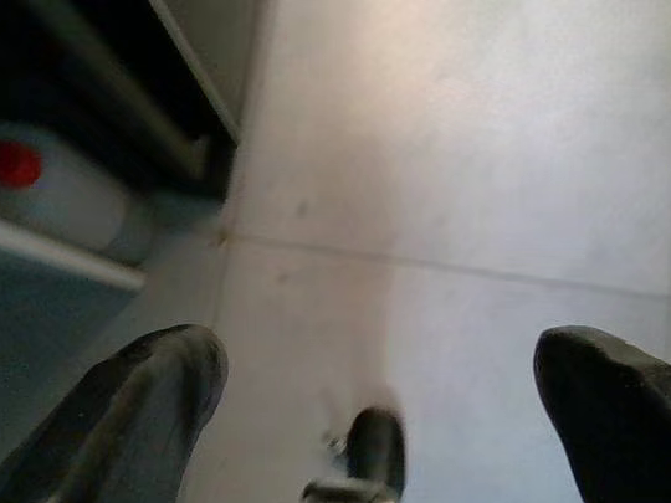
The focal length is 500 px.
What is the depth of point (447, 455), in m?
0.621
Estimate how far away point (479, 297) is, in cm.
63.9
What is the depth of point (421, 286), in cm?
65.0
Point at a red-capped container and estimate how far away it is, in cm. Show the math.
Position in the image: (56, 188)
Edges: (32, 232), (64, 142)
Span in the image = sqrt((64 - 32)^2 + (232 - 142)^2) = 96 px
Actual span ≈ 9.7 cm
Distance from the camera = focal length * actual span / span in the image = 500 * 9.7 / 96 = 50.5 cm
